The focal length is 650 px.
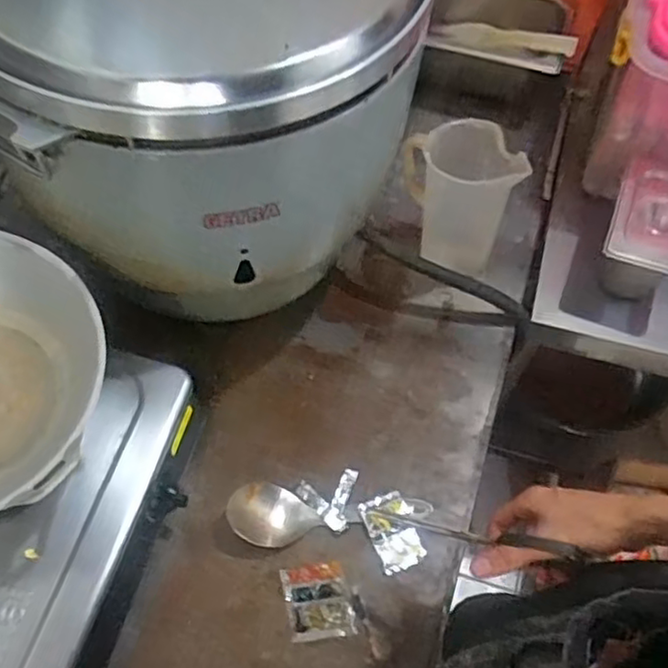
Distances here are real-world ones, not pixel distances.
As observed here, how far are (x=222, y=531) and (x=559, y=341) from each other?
1.751 ft

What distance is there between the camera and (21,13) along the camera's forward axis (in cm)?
116.5

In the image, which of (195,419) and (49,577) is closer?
(49,577)

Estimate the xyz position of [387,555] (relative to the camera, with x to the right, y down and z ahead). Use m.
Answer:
(0.062, 0.262, 0.738)

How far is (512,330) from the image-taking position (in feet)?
2.953

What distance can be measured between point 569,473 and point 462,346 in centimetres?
62.6

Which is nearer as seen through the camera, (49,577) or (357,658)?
(49,577)

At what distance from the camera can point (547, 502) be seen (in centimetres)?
54.2

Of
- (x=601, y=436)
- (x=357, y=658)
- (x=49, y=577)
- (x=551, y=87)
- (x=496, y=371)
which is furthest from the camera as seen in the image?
(x=601, y=436)

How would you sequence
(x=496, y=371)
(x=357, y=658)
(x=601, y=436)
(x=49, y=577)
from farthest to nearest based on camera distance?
(x=601, y=436) → (x=496, y=371) → (x=357, y=658) → (x=49, y=577)

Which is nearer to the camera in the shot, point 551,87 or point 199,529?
point 199,529

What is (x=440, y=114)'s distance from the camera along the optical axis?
1131 mm

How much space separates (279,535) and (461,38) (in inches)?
31.57

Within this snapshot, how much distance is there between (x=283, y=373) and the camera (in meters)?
0.875

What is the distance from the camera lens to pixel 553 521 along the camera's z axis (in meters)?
0.526

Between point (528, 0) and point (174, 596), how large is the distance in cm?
107.3

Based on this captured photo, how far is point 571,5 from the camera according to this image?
1.162m

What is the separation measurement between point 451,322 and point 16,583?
61.7cm

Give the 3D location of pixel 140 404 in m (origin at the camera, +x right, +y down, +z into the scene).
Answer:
(-0.221, 0.083, 0.726)

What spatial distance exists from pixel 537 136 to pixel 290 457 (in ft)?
1.955

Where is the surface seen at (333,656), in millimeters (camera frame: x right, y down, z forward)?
(-1, 359, 678)

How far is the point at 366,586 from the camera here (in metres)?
0.722

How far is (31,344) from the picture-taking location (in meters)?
0.688
